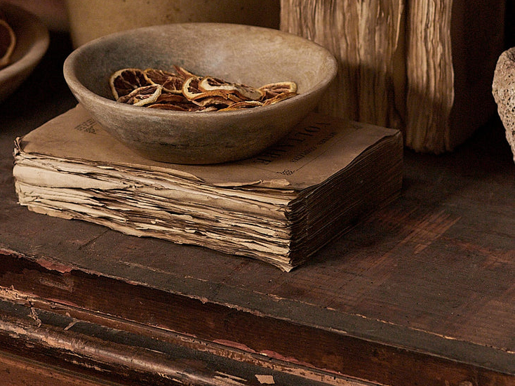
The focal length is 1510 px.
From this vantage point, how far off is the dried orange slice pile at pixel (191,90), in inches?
Around 37.0 in.
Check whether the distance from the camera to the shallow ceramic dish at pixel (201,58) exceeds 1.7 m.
Nope.
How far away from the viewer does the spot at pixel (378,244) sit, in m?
Around 0.896 m.
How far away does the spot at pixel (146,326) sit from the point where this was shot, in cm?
Around 86.5 cm.
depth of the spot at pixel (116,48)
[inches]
Around 38.4 in.
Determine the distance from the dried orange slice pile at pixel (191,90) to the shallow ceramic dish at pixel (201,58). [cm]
Around 5.4 cm.
